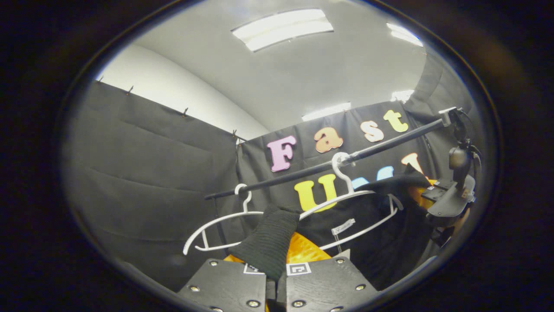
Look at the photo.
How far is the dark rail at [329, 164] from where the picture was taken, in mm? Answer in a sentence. The dark rail at [329, 164] sits about 280 millimetres away.
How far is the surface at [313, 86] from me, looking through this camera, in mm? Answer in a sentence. I'd estimate 2115 millimetres.
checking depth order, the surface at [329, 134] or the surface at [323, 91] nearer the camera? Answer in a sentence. The surface at [329, 134] is closer to the camera.
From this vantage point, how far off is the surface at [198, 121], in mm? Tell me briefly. Maybe 1113 millimetres.
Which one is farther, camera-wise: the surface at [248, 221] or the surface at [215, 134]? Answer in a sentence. The surface at [215, 134] lies farther out.
